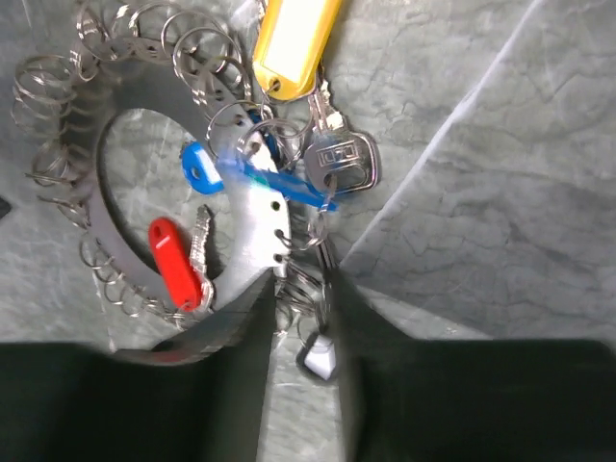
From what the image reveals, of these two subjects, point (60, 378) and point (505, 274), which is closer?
point (60, 378)

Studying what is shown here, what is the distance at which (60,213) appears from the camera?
0.229 meters

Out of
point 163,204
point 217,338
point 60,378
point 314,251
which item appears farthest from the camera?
point 163,204

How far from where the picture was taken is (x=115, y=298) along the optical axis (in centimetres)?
24.6

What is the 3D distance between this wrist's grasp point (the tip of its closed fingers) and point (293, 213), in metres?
0.025

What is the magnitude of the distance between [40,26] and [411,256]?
0.189 meters

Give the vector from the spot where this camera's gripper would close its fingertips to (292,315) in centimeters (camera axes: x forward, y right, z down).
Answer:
(2.9, -0.6, 2.2)

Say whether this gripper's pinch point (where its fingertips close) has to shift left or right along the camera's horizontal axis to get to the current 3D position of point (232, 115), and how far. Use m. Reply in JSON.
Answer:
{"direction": "left", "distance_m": 0.025}

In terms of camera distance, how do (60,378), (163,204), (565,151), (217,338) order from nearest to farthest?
(60,378) < (217,338) < (565,151) < (163,204)

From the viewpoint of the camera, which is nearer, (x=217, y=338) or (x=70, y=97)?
(x=217, y=338)

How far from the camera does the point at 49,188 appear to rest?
0.728 ft

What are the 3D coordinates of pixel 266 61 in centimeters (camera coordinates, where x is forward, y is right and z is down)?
(12.0, -1.6, -5.4)

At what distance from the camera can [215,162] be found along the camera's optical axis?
149 mm

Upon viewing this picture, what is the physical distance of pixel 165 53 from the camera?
0.457 feet

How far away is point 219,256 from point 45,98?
115 mm

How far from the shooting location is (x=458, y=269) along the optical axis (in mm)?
132

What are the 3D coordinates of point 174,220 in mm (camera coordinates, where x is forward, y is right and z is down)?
(186, -69, -4)

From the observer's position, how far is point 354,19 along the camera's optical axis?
111 mm

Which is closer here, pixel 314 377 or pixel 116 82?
pixel 116 82

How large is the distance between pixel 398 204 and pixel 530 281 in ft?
0.162

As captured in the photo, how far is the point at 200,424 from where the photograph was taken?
0.198 ft

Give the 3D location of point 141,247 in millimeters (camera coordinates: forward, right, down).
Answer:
(208, -96, 10)

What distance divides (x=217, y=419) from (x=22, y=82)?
0.674 ft

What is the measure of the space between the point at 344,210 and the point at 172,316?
4.98 inches

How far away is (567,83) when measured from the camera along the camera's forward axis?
96 mm

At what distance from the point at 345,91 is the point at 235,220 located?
7.0 centimetres

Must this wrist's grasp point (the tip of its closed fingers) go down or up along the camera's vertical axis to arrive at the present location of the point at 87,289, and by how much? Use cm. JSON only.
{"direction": "down", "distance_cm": 2.3}
